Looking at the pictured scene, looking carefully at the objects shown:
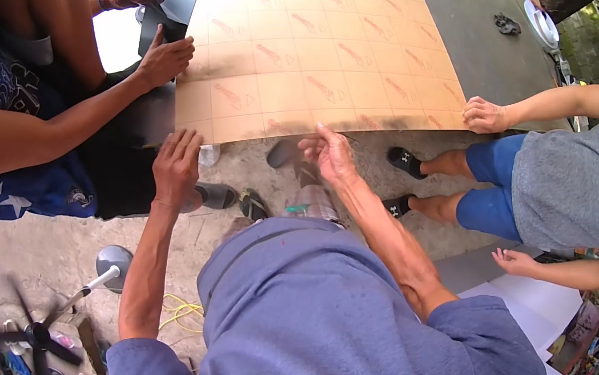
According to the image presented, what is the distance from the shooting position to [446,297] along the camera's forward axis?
0.298 m

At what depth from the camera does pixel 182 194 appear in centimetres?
45.1

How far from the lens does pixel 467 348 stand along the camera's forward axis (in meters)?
0.189

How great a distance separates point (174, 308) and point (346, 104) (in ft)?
4.272

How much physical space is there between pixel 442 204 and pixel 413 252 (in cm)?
77.2

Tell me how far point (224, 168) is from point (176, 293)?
2.289 feet

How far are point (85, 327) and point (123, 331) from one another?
4.416 feet

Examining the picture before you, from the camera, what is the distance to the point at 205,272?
0.465 m

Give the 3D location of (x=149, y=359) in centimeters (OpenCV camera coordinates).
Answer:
(-17.7, 21.0, 24.7)

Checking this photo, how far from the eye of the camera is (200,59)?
1.729 ft

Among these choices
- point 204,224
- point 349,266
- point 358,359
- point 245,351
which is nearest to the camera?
point 358,359

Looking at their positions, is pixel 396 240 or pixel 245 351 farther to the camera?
pixel 396 240

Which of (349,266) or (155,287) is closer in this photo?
(349,266)

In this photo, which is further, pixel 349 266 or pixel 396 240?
pixel 396 240

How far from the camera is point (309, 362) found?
20.0 centimetres

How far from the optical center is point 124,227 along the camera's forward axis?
47.47 inches

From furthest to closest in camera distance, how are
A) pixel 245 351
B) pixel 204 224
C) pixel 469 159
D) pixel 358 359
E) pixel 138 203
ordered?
pixel 204 224 → pixel 469 159 → pixel 138 203 → pixel 245 351 → pixel 358 359

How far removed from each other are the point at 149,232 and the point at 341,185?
1.189 ft

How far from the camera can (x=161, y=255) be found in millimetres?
420

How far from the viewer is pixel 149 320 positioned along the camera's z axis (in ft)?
1.154

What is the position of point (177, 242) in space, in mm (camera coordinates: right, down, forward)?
(-615, 277, 1267)

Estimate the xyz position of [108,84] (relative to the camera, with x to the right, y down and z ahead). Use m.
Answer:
(-0.377, -0.212, 0.421)

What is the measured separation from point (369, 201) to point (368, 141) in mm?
1026
